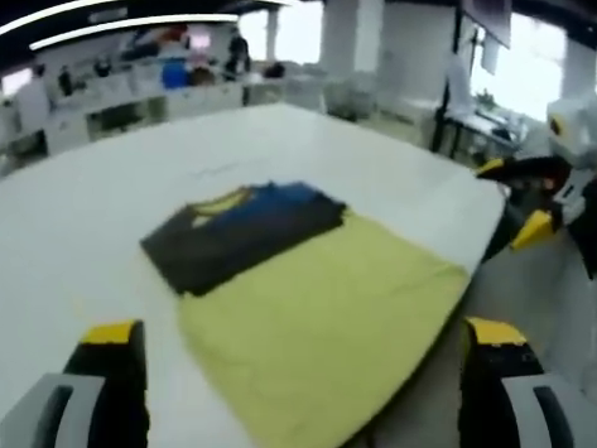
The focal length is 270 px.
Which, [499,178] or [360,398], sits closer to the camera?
[360,398]

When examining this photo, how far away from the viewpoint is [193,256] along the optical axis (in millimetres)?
363

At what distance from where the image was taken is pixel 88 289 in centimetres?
28.7

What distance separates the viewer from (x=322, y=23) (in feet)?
12.853

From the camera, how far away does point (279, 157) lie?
0.709 meters

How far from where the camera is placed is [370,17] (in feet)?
10.950

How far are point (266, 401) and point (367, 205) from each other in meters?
0.411

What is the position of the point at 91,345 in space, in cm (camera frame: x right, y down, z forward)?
(-7.2, 4.3, 6.6)

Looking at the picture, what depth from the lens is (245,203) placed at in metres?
0.490

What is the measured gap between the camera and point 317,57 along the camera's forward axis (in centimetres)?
417.0

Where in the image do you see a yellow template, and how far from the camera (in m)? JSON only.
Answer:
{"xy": [323, 327], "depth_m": 0.290}

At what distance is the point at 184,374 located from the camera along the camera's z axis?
0.227 m

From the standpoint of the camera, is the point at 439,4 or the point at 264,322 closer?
the point at 264,322

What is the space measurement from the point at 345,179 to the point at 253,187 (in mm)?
215

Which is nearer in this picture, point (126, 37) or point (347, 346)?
point (347, 346)

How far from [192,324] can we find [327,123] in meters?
0.980

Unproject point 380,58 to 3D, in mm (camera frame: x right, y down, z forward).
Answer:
(1543, -3084, 4177)

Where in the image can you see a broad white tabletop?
[39,242]

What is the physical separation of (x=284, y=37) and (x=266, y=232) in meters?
5.779

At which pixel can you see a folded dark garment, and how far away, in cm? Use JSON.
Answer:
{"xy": [241, 239], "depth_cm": 40.8}
